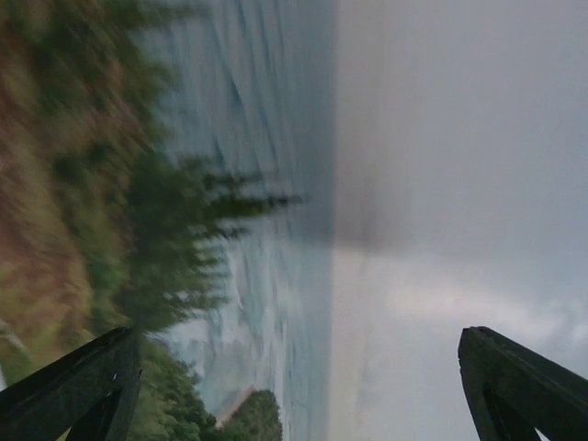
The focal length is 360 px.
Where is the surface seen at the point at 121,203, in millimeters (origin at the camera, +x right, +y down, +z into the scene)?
(-57, -6, 117)

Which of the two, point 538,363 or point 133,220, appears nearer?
point 538,363

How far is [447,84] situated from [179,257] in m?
0.10

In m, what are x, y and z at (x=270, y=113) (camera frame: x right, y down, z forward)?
(-0.007, -0.032, 0.108)

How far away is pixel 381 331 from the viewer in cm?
13.1

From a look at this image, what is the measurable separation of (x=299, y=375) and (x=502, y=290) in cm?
8.0

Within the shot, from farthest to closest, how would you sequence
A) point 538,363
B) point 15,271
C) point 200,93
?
point 15,271
point 200,93
point 538,363

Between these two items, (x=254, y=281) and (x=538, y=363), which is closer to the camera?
(x=538, y=363)

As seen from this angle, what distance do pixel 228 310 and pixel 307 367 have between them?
1.49 inches

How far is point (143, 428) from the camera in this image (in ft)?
0.48

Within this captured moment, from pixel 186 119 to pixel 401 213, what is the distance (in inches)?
2.90

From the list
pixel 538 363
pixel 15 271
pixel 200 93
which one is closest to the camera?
pixel 538 363

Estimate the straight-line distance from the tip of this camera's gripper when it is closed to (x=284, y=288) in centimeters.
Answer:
3.3

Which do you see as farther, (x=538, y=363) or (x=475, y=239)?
(x=475, y=239)

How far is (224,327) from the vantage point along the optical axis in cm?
13.2

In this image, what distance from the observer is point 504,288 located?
124mm

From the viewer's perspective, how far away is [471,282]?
0.407ft

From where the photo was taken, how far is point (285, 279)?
12.5 cm

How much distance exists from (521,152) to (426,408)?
0.10 metres

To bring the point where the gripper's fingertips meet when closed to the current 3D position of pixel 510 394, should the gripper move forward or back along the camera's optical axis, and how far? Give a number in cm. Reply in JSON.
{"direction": "back", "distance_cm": 2.3}

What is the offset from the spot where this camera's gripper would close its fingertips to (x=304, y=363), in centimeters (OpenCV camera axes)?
(0.2, 2.0, 4.1)

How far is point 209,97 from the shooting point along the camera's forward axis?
0.350ft

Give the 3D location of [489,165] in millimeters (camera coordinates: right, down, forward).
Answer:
(61, -17, 111)

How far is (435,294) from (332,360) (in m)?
0.05

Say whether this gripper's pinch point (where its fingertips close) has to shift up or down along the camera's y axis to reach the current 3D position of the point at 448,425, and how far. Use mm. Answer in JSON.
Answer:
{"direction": "down", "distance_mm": 50}

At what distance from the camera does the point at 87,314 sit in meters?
0.13

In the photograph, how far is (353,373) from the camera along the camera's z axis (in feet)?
0.45
